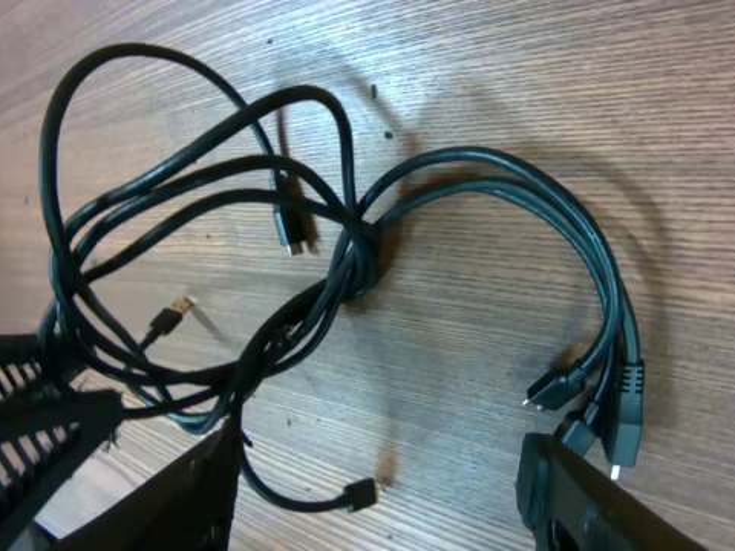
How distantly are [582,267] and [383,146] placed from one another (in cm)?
10.7

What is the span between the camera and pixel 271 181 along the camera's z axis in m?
0.282

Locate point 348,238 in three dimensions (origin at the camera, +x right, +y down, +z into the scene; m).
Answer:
(-0.009, -0.018, 0.245)

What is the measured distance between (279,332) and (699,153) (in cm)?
19.5

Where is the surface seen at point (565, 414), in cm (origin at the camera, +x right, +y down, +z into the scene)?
(8.9, 6.2, 21.8)

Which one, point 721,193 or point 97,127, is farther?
point 97,127

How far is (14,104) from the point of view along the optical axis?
1.469 feet

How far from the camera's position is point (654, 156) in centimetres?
17.5

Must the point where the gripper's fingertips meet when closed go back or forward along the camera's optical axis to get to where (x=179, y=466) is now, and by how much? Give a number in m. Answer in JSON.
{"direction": "back", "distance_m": 0.018}

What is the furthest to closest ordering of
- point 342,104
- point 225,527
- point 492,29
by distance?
point 342,104
point 492,29
point 225,527

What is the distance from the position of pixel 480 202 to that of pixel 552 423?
0.106m

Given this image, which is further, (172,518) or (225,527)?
(225,527)

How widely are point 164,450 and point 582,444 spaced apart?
1.221ft

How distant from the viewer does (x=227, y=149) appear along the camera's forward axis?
0.303 metres

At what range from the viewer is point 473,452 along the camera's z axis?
25.3 cm

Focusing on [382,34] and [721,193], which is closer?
[721,193]

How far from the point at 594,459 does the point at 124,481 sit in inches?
18.59

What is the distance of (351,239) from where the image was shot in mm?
244

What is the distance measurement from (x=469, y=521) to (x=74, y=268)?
0.227 meters

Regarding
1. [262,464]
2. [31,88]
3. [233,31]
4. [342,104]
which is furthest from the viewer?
[31,88]

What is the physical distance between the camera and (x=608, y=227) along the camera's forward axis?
19.0 centimetres

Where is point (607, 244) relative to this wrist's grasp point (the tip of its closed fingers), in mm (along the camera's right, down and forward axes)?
(85, -46, 84)

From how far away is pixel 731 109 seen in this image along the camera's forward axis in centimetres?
15.9

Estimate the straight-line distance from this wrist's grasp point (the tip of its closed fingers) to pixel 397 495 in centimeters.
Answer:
21.9

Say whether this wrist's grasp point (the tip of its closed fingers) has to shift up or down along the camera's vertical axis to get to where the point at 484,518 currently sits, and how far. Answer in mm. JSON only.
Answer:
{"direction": "down", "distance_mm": 93}

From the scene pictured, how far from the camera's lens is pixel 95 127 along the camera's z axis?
381 mm

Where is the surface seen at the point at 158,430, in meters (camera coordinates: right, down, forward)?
(-0.183, 0.137, 0.442)
